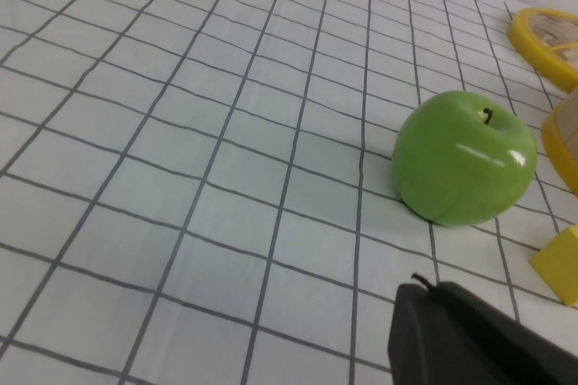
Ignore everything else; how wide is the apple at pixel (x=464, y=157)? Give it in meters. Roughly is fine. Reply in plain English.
The apple at pixel (x=464, y=157) measures 0.08 m across.
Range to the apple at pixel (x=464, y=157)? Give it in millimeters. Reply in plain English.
The distance from the camera to the apple at pixel (x=464, y=157) is 261 mm.
